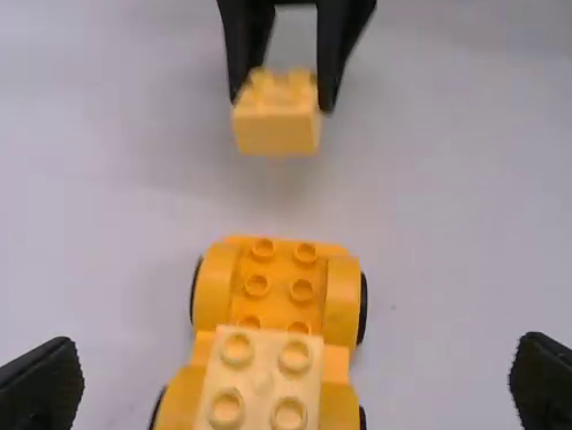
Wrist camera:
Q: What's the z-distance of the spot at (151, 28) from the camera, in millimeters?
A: It's about 330 millimeters away.
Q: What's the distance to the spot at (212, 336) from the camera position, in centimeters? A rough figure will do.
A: The camera is 15 centimeters from the spot at (212, 336).
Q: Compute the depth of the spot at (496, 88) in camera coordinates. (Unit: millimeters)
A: Roughly 290 millimeters.
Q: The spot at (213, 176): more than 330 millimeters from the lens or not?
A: no
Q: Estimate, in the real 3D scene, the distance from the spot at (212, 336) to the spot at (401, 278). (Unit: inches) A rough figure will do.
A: About 3 inches apart.
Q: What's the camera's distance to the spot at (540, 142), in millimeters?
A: I'd say 255 millimeters.
